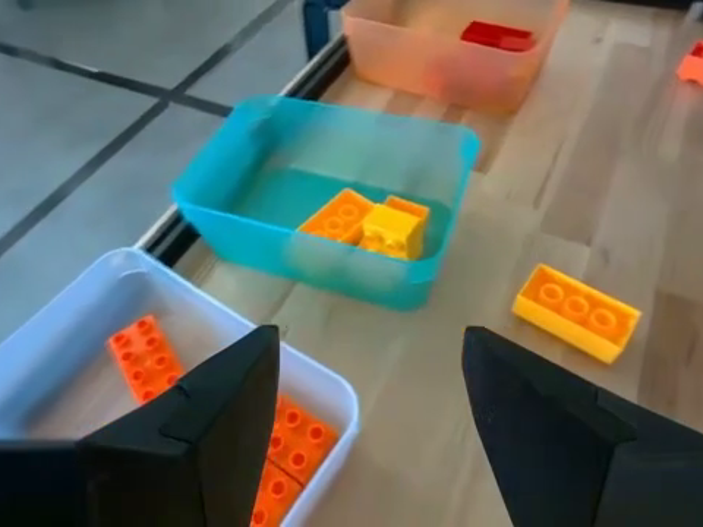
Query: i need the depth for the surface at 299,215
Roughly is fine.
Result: 38 centimetres.
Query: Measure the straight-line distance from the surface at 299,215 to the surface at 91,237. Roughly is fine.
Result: 145 centimetres.
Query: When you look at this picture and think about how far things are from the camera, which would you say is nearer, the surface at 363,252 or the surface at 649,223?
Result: The surface at 363,252.
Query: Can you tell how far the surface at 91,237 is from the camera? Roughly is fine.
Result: 157 centimetres.
